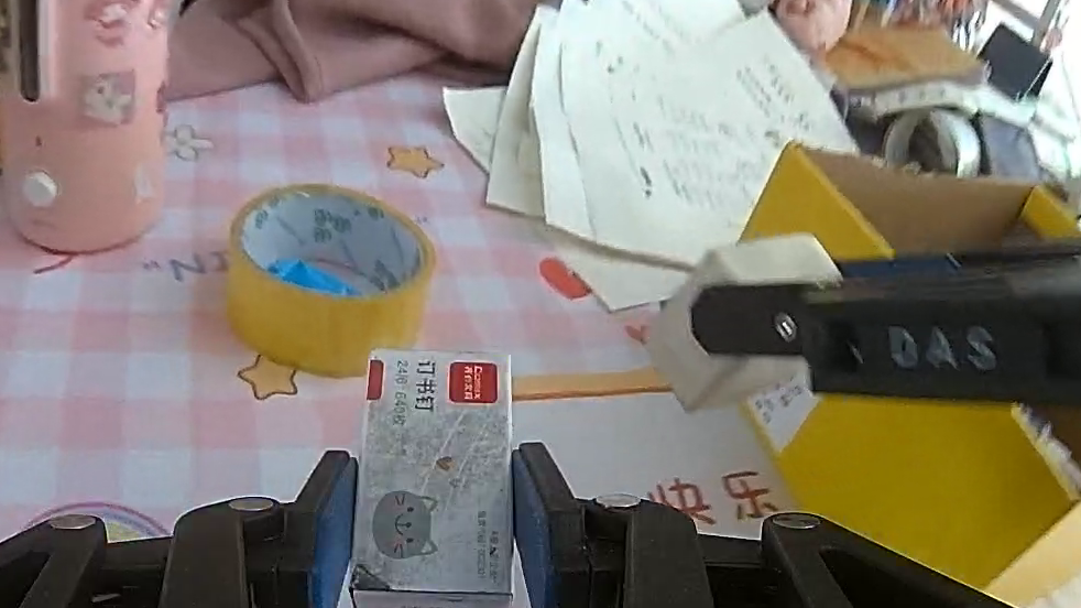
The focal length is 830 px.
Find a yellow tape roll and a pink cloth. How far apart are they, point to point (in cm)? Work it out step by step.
Yellow tape roll: pixel (361, 241), depth: about 39.9 cm
Pink cloth: pixel (325, 28), depth: about 56.4 cm
Difference in the image plane: about 16.4 cm
Depth difference = 56.4 - 39.9 = 16.5 cm
Total distance = sqrt(difference in the image plane^2 + depth difference^2) = sqrt(16.4^2 + 16.5^2) = 23.3 cm
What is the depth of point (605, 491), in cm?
33.4
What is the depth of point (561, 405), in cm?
36.9
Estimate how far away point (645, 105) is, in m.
0.597
